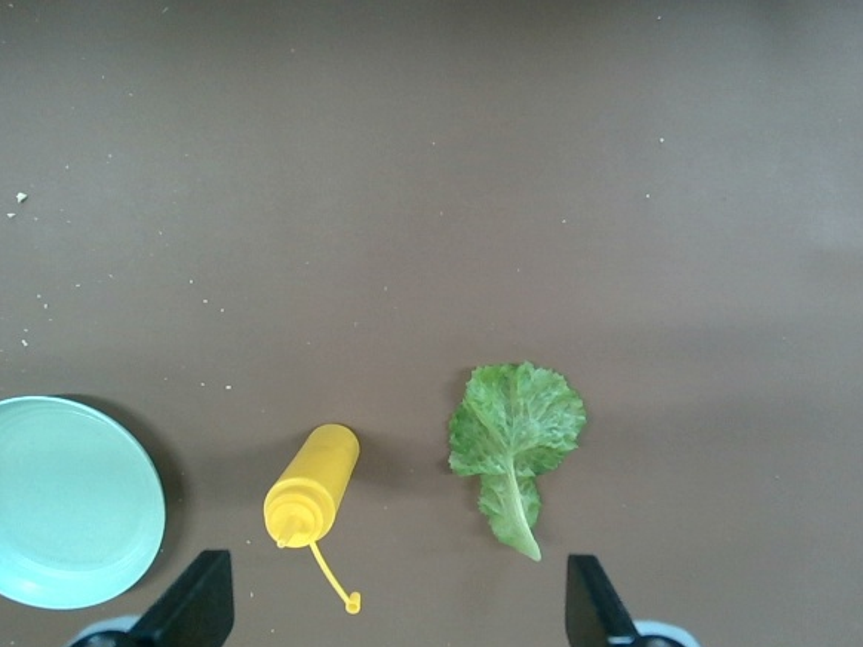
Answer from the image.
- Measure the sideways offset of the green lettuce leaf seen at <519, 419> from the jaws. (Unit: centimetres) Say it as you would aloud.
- Right by eight centimetres
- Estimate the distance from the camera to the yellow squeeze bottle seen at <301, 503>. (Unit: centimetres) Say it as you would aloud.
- Thirty-seven centimetres
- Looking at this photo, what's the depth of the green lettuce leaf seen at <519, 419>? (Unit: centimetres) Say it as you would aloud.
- Fifty centimetres
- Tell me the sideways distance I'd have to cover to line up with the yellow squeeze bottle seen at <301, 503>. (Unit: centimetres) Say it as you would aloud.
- Left by eight centimetres
